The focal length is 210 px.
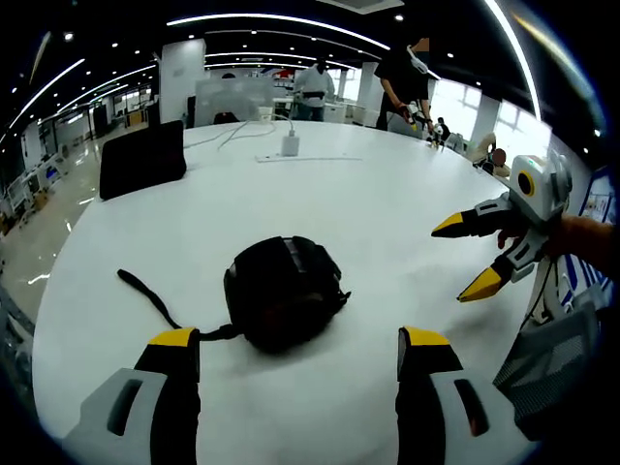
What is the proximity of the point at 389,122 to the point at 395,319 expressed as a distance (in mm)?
1536

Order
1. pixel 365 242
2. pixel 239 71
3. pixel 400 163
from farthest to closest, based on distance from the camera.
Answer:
pixel 239 71, pixel 400 163, pixel 365 242

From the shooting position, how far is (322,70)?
7.496 feet

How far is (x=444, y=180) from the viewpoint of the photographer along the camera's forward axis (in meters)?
0.601

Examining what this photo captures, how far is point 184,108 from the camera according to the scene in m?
3.521

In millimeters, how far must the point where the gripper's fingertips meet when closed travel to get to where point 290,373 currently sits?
68

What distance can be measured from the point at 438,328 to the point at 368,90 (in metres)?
6.551

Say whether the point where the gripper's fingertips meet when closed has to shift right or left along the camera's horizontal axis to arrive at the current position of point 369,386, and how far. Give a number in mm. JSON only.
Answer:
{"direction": "right", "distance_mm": 54}

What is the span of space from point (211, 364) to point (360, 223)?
281 mm

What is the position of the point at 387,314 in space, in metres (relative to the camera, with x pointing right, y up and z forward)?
(0.089, -0.085, 0.199)

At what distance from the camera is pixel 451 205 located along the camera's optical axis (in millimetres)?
440

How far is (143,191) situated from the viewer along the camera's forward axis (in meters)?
0.336

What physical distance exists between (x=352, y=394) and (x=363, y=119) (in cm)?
604.1

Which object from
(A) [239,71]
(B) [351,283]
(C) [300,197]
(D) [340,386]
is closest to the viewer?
(D) [340,386]

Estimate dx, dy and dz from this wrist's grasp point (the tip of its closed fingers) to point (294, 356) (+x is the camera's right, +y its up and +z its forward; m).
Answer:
(-0.012, -0.047, 0.044)

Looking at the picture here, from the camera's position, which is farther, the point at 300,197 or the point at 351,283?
the point at 300,197

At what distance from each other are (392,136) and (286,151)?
96.7 cm

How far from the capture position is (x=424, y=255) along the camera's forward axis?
0.277 meters

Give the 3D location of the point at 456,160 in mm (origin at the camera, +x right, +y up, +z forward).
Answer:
(1074, 540, 1082)

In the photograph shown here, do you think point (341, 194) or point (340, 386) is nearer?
point (340, 386)

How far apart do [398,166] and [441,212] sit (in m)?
0.276

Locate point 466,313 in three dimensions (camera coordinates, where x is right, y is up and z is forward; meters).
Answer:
(0.218, -0.103, 0.198)

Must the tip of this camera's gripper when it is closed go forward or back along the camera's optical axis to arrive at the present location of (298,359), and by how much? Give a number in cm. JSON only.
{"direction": "forward", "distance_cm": 4.2}

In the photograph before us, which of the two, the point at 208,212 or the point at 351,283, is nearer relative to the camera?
the point at 351,283

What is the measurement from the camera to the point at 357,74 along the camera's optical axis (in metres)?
4.596

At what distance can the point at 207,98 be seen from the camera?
33.31 inches

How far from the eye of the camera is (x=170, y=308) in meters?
0.172
